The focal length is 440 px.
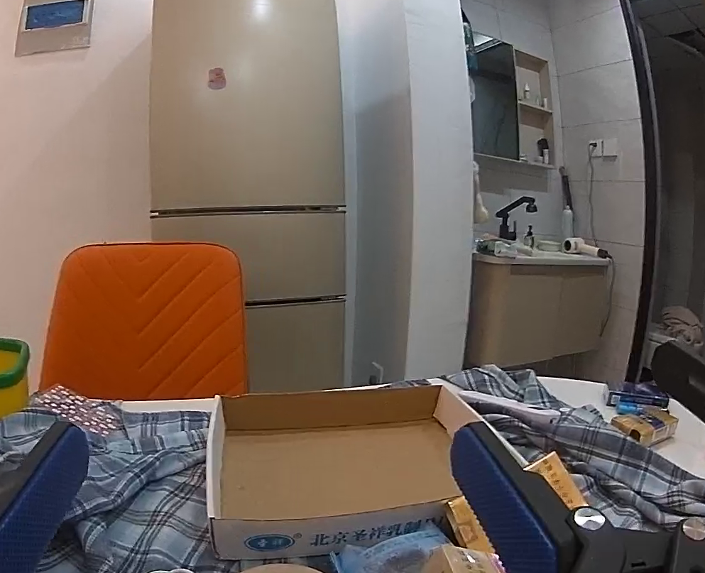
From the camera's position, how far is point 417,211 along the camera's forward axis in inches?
53.78

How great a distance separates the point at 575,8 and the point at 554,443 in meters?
2.447

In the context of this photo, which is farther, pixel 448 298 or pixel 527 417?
pixel 448 298

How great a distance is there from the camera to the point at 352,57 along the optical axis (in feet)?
5.418

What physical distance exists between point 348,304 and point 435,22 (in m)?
1.183

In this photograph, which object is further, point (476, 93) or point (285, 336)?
point (476, 93)

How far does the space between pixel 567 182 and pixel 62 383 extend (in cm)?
237.5

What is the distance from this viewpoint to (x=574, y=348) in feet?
5.820

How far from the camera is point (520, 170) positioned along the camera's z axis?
2.027 metres

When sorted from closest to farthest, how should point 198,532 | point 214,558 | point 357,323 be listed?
point 214,558 → point 198,532 → point 357,323

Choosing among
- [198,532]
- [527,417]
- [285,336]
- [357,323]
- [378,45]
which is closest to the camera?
[198,532]

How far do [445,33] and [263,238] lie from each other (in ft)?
3.175

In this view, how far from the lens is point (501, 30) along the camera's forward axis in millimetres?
1906

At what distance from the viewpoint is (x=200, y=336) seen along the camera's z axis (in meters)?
0.651

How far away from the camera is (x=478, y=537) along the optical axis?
233 mm

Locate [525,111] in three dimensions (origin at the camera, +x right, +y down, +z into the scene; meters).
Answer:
(0.907, -0.874, 1.972)

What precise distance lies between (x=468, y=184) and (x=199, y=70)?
0.920m

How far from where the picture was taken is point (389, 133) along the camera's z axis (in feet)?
4.828

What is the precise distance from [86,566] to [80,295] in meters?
0.565

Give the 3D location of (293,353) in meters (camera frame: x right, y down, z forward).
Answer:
(-0.163, 0.187, 1.203)

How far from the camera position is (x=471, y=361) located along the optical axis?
165.3 cm

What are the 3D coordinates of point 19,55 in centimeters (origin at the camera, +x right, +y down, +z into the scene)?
(-123.4, -93.7, 114.6)

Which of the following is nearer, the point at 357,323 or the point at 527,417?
the point at 527,417
